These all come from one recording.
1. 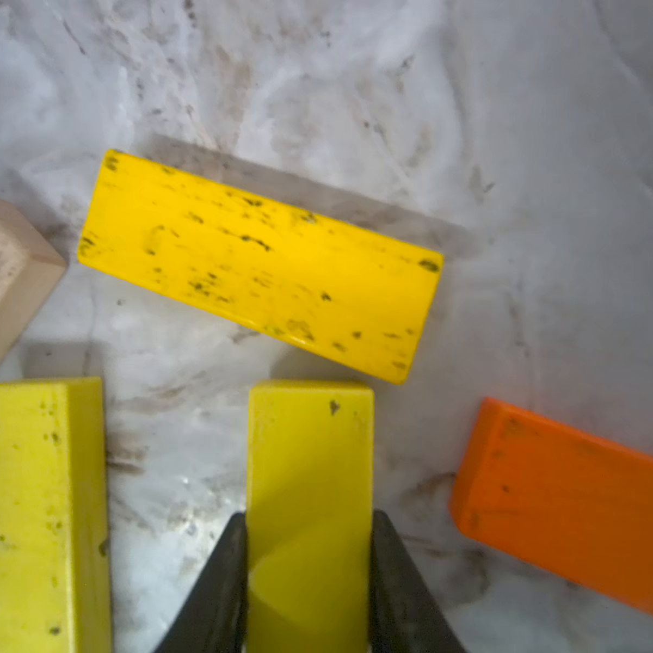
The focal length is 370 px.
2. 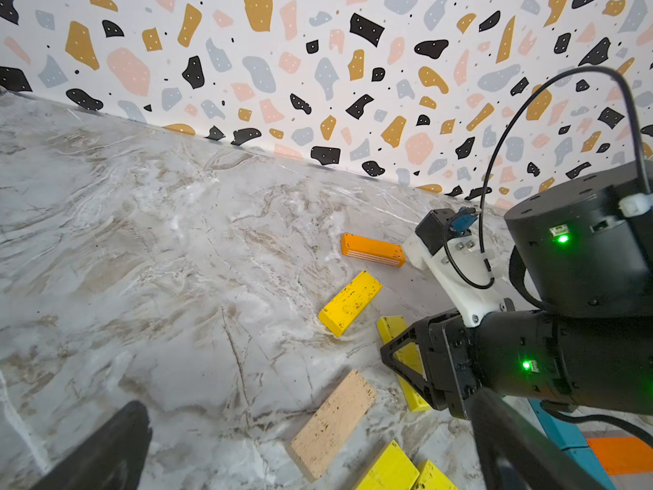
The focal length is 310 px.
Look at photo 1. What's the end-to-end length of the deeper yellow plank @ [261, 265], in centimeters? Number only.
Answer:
8.9
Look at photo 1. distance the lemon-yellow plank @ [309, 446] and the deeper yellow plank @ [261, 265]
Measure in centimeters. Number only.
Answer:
4.1
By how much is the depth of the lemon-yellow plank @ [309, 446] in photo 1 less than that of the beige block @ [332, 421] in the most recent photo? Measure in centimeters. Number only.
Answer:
16.8
